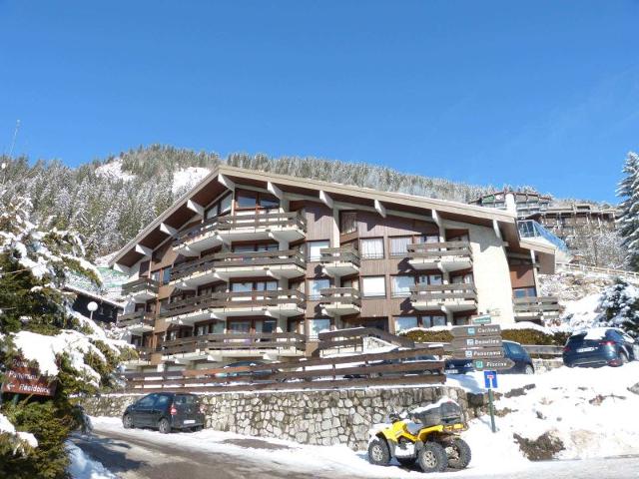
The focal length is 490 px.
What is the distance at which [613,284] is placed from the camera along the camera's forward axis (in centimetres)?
2614

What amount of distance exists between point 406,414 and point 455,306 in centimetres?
1896

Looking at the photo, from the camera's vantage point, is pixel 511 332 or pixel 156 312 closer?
pixel 511 332

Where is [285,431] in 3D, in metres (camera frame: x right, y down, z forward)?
(-1.22, 6.79, 17.12)

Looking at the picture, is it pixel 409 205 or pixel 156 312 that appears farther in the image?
pixel 156 312

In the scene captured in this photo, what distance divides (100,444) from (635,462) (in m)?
13.5

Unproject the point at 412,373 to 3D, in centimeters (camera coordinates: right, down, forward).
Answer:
(293, 422, 1523)

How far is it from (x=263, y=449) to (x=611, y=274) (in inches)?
2263

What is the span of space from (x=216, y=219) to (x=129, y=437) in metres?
21.9

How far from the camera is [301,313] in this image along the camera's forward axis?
33438 mm

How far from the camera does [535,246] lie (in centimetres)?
3306

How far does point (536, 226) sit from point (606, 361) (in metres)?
48.6

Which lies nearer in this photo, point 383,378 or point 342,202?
point 383,378

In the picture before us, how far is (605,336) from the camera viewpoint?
1834 cm

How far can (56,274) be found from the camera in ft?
28.0

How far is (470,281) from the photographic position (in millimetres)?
32062

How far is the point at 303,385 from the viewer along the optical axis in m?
17.5

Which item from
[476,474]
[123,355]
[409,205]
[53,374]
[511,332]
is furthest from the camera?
[409,205]

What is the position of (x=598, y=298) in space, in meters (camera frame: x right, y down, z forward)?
(15.71, 3.34, 27.31)

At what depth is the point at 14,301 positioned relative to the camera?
7480 millimetres

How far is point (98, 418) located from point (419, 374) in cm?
1895

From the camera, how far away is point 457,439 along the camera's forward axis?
11.7 meters

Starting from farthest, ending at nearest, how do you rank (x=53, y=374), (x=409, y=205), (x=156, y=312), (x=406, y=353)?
(x=156, y=312) > (x=409, y=205) > (x=406, y=353) > (x=53, y=374)
